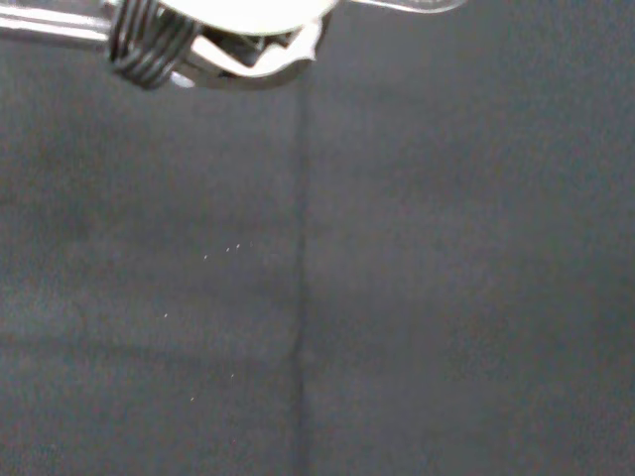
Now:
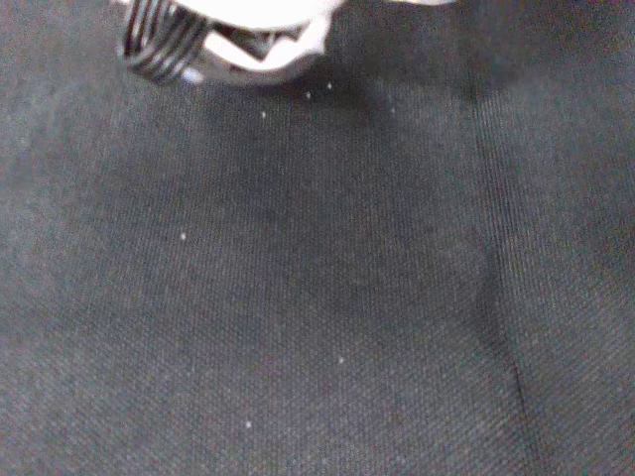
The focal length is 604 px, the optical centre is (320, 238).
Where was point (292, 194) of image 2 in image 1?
[214, 298]
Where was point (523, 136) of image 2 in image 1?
[318, 281]
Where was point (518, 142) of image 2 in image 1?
[316, 283]
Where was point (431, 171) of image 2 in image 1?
[277, 293]
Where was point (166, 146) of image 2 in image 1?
[155, 268]
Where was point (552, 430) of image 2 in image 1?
[308, 406]
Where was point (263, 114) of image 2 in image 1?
[203, 256]
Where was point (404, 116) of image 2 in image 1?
[268, 265]
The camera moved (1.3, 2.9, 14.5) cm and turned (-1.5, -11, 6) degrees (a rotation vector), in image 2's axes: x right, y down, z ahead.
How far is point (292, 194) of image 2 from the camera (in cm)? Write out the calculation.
In image 1: (214, 298)
Lens distortion: small
Without the rotation = (214, 298) rotated by (1.5, 11, -6) degrees = (337, 286)
Parallax in y = 286 - 194 = 92 px
Pixels from centre = 286 - 238 = 48 px
Depth = (focal length · move down - pixels from centre · move ahead) / parallax = (604 · 2.9 - 48 · 14.5) / 92 = (1751.6 - 696) / 92 = 1055.6 / 92 = 11.5 cm
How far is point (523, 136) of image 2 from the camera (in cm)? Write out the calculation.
In image 1: (318, 281)
Lens distortion: small
Without the rotation = (318, 281) rotated by (1.5, 11, -6) degrees = (439, 260)
Parallax in y = 260 - 136 = 124 px
Pixels from centre = 260 - 238 = 22 px
Depth = (focal length · move down - pixels from centre · move ahead) / parallax = (604 · 2.9 - 22 · 14.5) / 124 = (1751.6 - 319) / 124 = 1432.6 / 124 = 11.6 cm
